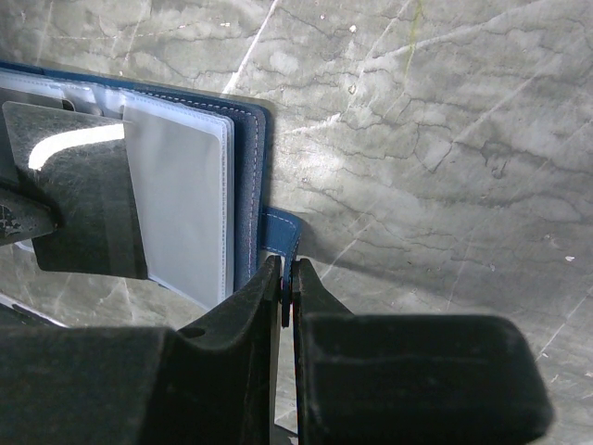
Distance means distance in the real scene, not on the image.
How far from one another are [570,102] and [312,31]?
0.266 feet

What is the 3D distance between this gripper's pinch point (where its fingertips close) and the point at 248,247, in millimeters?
22

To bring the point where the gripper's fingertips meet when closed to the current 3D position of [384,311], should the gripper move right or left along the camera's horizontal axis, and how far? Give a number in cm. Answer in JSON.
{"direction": "right", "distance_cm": 3.9}

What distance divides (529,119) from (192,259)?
0.141 metres

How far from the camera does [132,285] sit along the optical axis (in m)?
0.207

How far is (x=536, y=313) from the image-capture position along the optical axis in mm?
140

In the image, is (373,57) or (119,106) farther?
(119,106)

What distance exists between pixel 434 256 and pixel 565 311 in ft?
0.171

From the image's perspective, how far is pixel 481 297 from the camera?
0.471 feet

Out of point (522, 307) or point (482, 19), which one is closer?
point (482, 19)

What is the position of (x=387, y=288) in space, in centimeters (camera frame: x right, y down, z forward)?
(3.6, 2.9, 15.5)

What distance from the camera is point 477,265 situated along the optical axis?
138mm

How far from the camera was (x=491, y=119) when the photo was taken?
0.114m

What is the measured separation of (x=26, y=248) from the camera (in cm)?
22.3

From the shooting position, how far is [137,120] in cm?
14.5

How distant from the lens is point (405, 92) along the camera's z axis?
0.118m

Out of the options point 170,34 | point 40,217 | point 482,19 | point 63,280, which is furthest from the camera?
point 63,280

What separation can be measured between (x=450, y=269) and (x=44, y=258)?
0.646 ft

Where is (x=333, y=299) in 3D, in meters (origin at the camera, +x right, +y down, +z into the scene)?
(0.008, 0.021, 0.097)

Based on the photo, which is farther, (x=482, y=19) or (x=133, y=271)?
(x=133, y=271)

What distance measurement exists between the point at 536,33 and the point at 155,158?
13.8 cm

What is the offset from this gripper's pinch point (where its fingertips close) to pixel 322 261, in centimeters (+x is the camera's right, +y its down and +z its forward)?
(1.2, 0.1, 1.0)

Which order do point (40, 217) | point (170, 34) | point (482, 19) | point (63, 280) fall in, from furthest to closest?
point (63, 280), point (40, 217), point (170, 34), point (482, 19)

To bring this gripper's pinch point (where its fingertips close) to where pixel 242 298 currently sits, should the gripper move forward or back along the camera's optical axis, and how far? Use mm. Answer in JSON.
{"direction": "back", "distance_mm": 52}

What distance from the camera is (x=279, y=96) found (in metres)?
0.131

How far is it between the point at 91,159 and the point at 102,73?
0.119 feet

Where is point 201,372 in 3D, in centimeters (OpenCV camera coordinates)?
(-1.0, 1.5, 3.6)
